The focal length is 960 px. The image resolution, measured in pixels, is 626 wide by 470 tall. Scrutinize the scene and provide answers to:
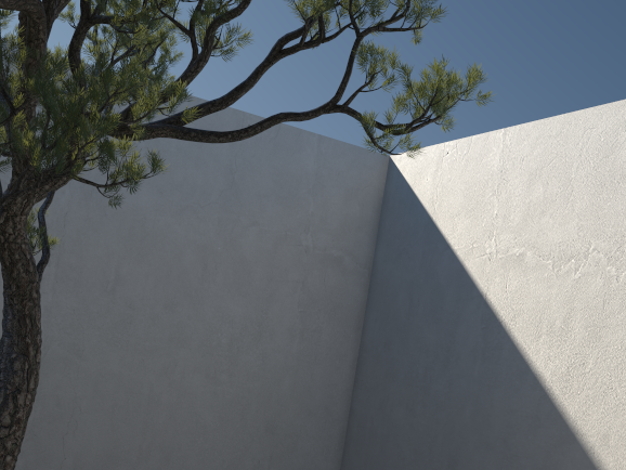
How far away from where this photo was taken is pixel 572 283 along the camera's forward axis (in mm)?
5362

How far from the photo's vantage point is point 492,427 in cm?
563

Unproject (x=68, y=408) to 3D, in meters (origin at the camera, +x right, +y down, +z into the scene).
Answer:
(-1.55, 1.09, 5.92)

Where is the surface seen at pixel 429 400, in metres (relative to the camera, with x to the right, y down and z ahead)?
(0.76, 1.07, 6.19)

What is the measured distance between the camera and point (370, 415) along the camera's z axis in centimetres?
671

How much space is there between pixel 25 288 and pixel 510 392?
11.0 feet

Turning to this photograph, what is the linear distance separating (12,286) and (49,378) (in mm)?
3036

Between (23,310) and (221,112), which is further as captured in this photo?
(221,112)

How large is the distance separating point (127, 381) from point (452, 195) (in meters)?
2.47

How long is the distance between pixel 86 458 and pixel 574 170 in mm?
3434

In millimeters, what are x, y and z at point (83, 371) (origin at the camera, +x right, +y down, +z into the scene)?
(-1458, 865, 5983)

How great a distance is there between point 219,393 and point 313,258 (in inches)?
47.0

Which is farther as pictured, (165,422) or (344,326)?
(344,326)

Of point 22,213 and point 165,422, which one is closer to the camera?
point 22,213

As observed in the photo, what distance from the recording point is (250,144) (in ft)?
21.9

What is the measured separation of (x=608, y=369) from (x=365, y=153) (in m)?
2.76

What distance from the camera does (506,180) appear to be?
6049mm

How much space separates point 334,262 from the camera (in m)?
6.96

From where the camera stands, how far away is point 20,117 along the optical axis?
2.57 m

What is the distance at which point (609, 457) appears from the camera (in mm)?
4843

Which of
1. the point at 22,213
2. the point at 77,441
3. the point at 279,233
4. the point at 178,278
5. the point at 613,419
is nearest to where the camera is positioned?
the point at 22,213

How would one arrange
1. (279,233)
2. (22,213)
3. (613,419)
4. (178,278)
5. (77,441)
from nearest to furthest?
(22,213) → (613,419) → (77,441) → (178,278) → (279,233)

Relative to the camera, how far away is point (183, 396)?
6.31 meters
